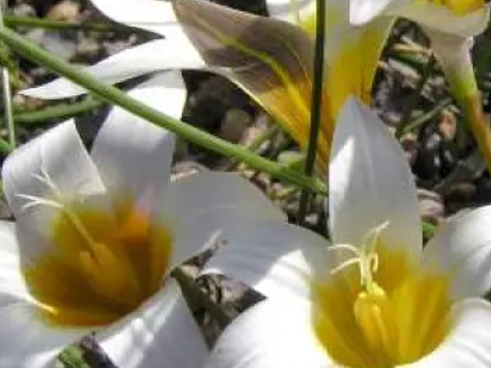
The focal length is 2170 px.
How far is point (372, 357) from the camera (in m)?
0.159
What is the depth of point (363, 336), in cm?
16.0
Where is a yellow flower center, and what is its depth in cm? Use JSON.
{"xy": [100, 263], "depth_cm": 16.6}
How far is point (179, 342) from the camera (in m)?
0.154
